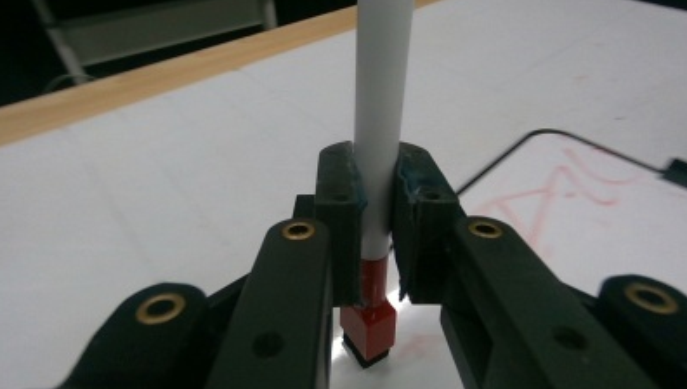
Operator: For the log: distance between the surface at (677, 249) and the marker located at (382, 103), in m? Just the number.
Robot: 0.155
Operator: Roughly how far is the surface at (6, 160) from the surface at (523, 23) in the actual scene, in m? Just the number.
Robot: 0.416
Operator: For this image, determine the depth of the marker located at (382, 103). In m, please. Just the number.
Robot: 0.090
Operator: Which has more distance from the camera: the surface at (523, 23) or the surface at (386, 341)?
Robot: surface at (523, 23)
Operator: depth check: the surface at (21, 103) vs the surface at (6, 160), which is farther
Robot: surface at (21, 103)
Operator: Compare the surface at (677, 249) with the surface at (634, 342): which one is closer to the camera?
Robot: surface at (634, 342)
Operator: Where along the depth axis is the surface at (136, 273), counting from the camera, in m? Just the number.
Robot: 0.156
